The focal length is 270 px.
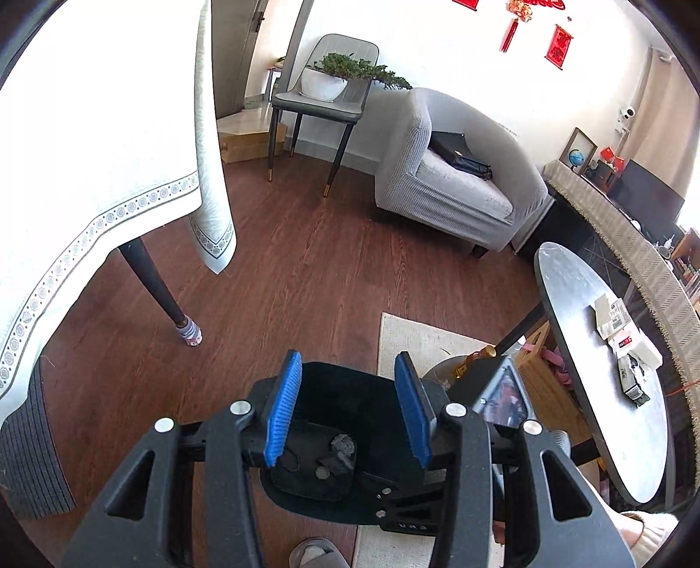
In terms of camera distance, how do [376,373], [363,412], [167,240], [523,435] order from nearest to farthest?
[523,435]
[363,412]
[376,373]
[167,240]

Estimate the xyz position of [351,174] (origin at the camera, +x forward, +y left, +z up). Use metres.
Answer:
(1.533, -0.011, 0.661)

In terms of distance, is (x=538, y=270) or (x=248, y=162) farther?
(x=248, y=162)

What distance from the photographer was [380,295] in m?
0.910

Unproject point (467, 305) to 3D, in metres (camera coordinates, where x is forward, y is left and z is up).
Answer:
(1.013, -0.476, -0.087)

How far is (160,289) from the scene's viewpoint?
1.390 ft

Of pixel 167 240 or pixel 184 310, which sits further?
pixel 167 240

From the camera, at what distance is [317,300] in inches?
32.29

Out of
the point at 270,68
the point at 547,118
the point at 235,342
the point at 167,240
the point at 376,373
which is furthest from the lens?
the point at 270,68

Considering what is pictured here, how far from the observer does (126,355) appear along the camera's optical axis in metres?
0.502

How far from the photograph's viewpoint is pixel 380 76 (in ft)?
3.350

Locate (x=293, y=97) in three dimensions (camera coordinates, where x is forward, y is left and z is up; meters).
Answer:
(0.998, 0.254, 0.858)

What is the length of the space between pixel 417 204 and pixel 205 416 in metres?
1.041

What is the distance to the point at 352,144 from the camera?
1.487 metres

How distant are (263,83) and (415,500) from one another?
346.9cm

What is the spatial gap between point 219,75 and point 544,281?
8.123 ft

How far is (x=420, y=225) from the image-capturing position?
1.338 m

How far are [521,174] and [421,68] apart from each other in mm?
799

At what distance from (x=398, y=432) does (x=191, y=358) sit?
515mm

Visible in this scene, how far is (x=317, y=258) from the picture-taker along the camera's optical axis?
947mm

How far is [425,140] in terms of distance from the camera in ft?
2.812

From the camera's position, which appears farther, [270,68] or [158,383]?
[270,68]

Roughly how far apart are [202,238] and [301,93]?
3.572 ft
